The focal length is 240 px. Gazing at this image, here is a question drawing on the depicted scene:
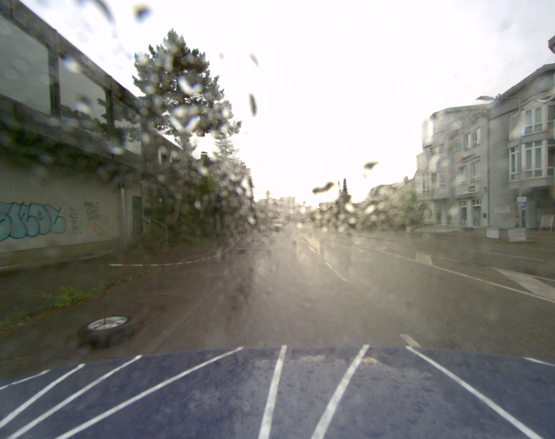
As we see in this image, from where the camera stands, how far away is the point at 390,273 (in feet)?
24.3

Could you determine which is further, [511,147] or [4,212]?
[511,147]

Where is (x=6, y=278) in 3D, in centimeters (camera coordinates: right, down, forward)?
(-741, 163, 688)

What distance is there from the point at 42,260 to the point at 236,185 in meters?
19.2

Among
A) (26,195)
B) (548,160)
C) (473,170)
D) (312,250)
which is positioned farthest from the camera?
(473,170)

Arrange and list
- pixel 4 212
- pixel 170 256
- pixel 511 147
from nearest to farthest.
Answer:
pixel 4 212
pixel 170 256
pixel 511 147

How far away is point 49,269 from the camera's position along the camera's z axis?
8.13m

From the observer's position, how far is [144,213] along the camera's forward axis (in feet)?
47.4

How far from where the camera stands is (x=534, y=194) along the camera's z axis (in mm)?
17645

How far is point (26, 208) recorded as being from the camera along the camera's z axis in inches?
321

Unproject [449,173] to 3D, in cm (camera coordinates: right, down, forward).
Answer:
(1741, -465, 2399)

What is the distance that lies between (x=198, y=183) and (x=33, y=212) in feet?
29.4

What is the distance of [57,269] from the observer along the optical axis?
8152 mm

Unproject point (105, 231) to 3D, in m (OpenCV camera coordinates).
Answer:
(-7.99, 0.56, 11.57)

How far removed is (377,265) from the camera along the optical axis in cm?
860

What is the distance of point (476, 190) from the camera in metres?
20.1

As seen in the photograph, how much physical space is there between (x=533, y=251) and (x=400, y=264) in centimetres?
772

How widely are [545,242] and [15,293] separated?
22.2 meters

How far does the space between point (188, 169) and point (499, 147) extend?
75.9 feet

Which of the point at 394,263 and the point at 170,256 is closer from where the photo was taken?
the point at 394,263

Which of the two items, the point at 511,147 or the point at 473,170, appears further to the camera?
the point at 473,170

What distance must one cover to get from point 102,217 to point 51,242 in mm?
2629

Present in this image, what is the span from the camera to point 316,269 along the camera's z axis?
853 cm
